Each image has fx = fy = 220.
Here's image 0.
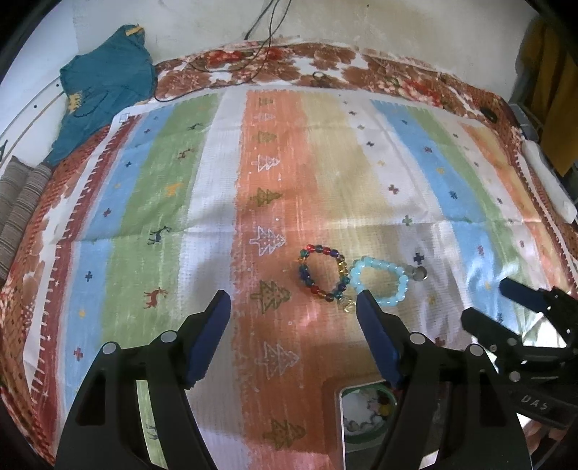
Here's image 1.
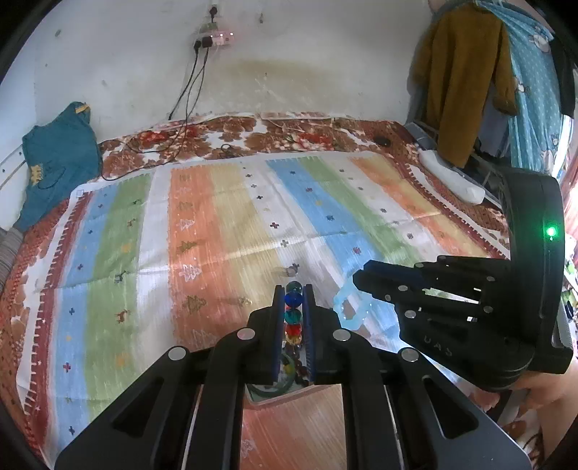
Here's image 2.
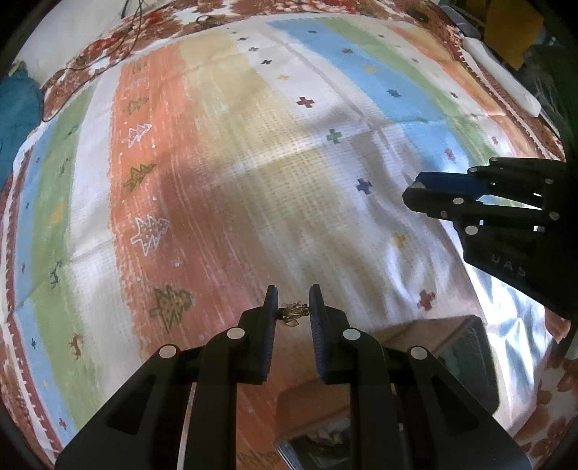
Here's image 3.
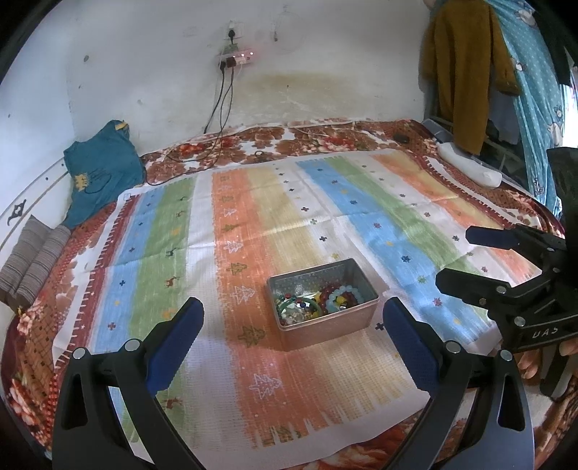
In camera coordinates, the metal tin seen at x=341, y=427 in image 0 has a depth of 116 mm.
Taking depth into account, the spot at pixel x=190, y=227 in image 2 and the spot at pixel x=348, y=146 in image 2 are 160 mm apart.
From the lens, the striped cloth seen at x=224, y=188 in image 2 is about 178 mm away.
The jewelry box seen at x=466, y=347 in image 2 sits 92 mm from the camera.
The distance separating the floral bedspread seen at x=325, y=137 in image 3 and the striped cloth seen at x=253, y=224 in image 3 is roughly 680 mm.
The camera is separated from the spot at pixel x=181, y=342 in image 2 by 139 mm.
